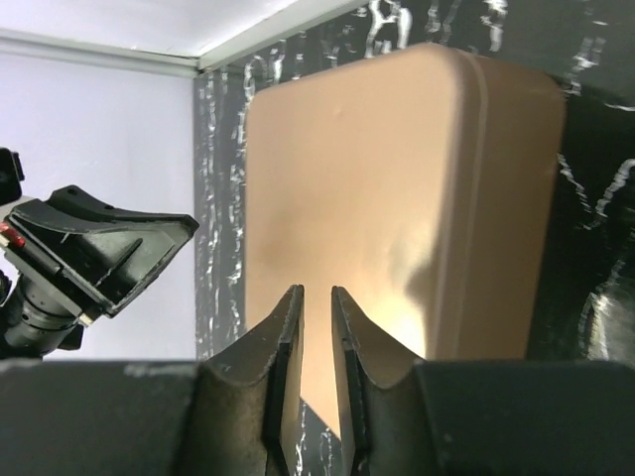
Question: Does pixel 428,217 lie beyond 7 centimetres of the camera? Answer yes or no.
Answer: yes

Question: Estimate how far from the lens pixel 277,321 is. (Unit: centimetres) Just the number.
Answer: 10.3

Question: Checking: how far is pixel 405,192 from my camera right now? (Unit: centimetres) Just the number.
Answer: 14.2

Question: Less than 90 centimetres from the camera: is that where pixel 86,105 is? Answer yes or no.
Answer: yes

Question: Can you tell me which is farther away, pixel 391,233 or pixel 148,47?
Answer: pixel 148,47

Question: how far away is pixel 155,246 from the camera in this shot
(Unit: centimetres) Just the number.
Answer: 27.7

